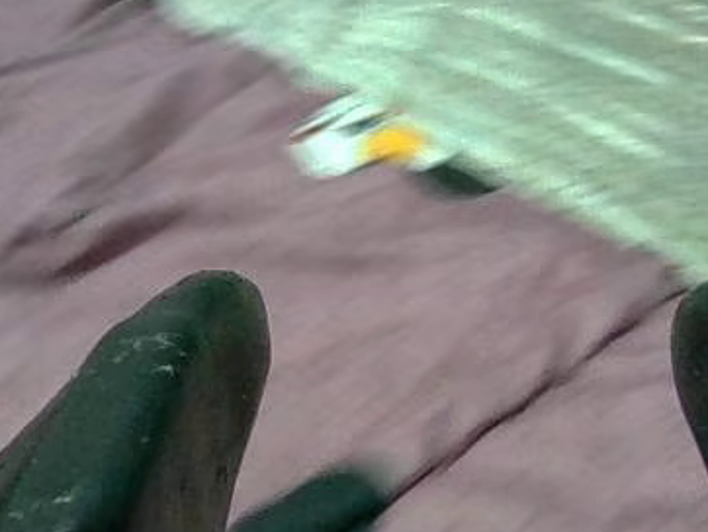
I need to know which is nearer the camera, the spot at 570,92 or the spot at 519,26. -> spot at 570,92
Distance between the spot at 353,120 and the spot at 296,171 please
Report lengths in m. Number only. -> 0.061
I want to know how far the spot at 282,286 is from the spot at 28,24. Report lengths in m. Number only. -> 0.469
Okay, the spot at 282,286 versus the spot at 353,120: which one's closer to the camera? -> spot at 282,286
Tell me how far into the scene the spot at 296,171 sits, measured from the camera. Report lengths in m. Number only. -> 0.426
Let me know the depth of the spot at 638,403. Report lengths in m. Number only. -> 0.242
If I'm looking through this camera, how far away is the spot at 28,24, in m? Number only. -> 0.683
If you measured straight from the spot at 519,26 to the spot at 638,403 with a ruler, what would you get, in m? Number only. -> 0.448
